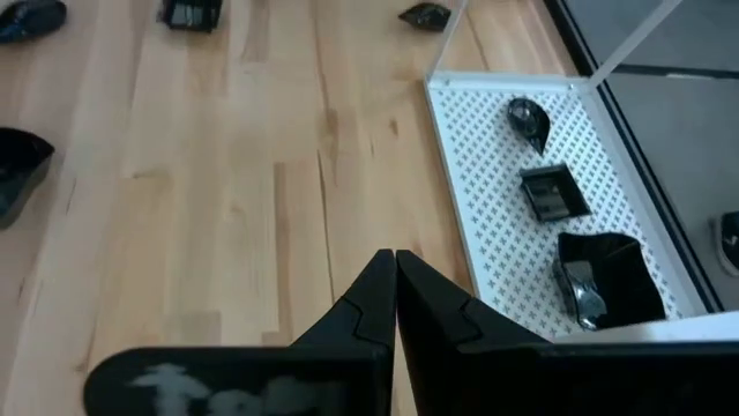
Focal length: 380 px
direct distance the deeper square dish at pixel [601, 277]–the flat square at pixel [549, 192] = 10 cm
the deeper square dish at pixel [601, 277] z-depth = 35 cm
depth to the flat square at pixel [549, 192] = 39 cm
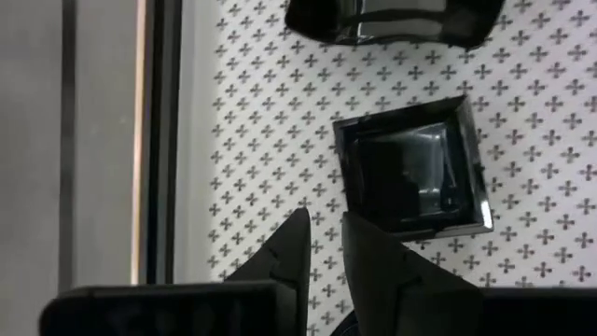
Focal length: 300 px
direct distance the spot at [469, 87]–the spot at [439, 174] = 5 cm
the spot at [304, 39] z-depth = 17 cm
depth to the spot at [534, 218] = 15 cm
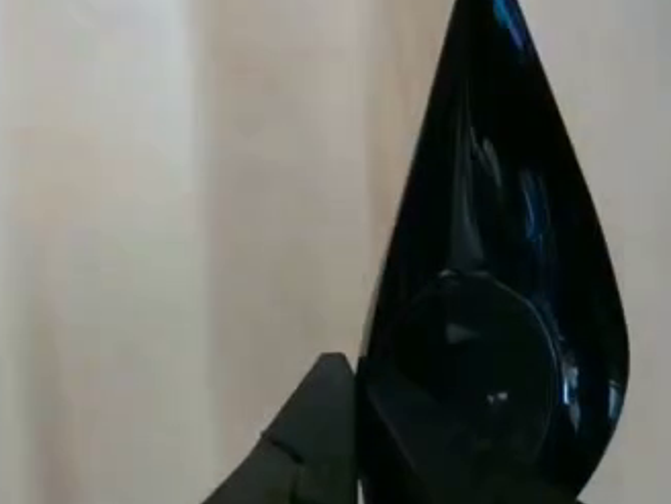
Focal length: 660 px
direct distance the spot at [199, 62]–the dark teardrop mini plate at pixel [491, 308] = 9 cm
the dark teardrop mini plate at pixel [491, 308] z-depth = 12 cm
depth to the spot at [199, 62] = 16 cm
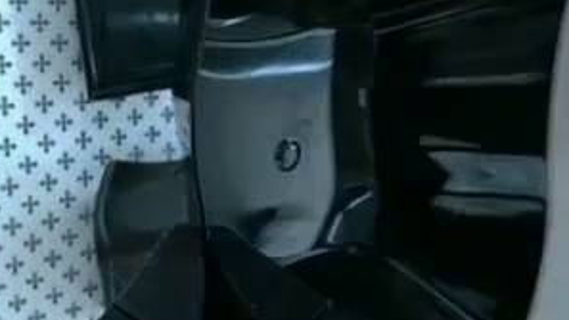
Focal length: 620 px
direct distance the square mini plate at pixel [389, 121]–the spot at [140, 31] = 13 cm
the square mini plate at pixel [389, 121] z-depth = 16 cm
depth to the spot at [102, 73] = 24 cm
